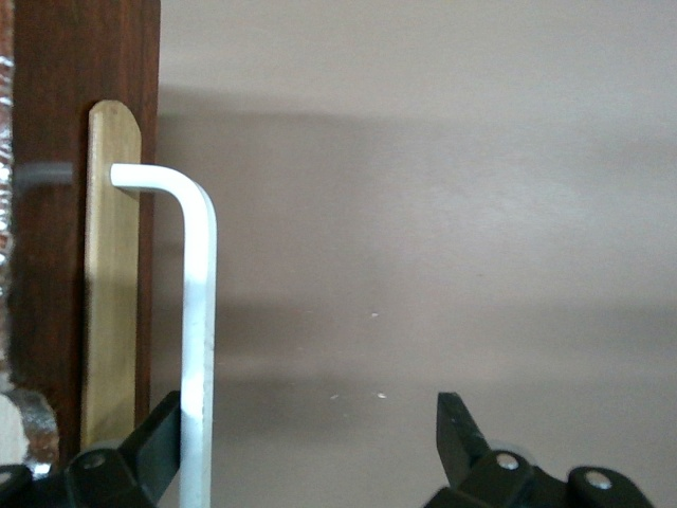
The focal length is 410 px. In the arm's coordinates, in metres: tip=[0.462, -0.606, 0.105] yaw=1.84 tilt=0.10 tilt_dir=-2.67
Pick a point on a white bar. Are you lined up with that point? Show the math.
White bar: pixel (140, 177)
Going straight down, the gripper lands at: (330, 351)
Offset right in the picture ≈ -0.054 m
Offset up in the picture ≈ 0.090 m
Picture right, in the arm's axes = (cos(yaw), sin(yaw)) = (cos(1.84), sin(1.84)) = (-0.266, 0.964)
Picture up, in the arm's axes = (-sin(yaw), cos(yaw)) = (-0.964, -0.266)
Move = offset right * picture right + offset up * picture up = -0.054 * (-0.266, 0.964) + 0.090 * (-0.964, -0.266) = (-0.072, -0.076) m
New position = tip + move = (0.462, -0.606) + (-0.072, -0.076) = (0.390, -0.682) m
Length of the move = sqrt((-0.072)^2 + (-0.076)^2) = 0.105 m
Lined up (within 0.02 m)? 0.105 >= 0.02, so no
